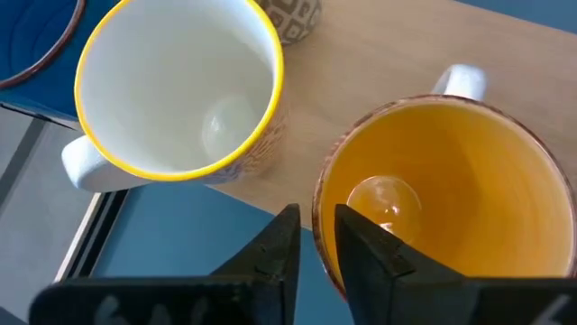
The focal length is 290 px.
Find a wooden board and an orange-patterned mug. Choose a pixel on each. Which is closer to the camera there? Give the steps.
Wooden board: at (381, 46), depth ≈ 21.3 cm
Orange-patterned mug: at (178, 84), depth ≈ 14.8 cm
Compare the depths: 14.8 < 21.3
Answer: orange-patterned mug
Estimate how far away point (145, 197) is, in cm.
37.3
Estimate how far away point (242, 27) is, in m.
0.126
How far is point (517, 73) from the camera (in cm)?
19.9
